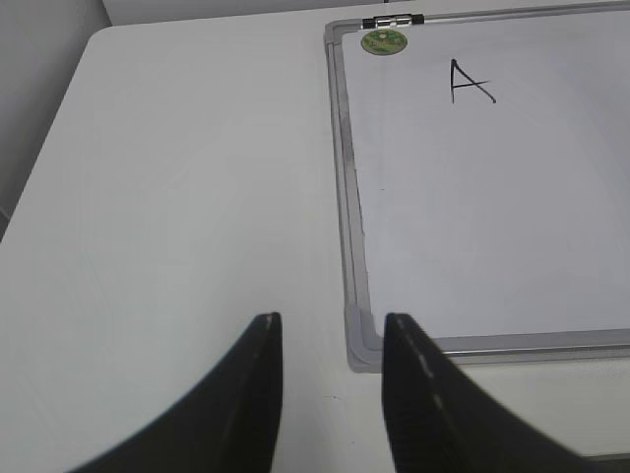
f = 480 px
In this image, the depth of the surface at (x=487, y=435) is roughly 0.07 m.
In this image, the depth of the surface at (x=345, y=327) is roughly 0.37 m.
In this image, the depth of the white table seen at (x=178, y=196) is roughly 0.46 m.
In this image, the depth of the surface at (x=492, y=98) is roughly 0.51 m.
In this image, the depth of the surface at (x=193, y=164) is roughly 0.49 m.
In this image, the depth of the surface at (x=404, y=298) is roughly 0.37 m.
